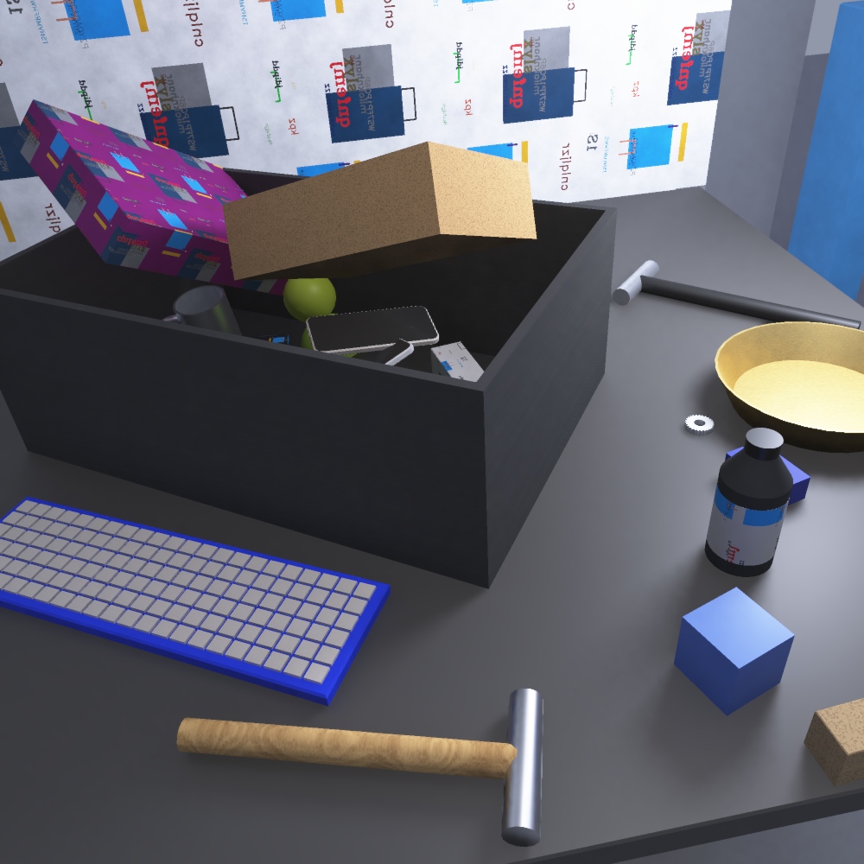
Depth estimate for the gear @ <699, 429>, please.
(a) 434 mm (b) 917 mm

(b)

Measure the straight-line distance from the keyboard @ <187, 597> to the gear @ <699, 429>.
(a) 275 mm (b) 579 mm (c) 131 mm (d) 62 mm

(b)

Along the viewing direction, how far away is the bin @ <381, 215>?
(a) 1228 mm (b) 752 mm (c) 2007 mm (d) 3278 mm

(b)

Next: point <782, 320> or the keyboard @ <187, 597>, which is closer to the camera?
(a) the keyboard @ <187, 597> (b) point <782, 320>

(a)

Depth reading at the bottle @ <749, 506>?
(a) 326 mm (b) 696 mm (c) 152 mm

(b)

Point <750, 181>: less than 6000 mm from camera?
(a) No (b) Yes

(b)

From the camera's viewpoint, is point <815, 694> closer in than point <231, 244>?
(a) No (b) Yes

(b)

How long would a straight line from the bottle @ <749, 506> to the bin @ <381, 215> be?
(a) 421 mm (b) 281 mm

(a)

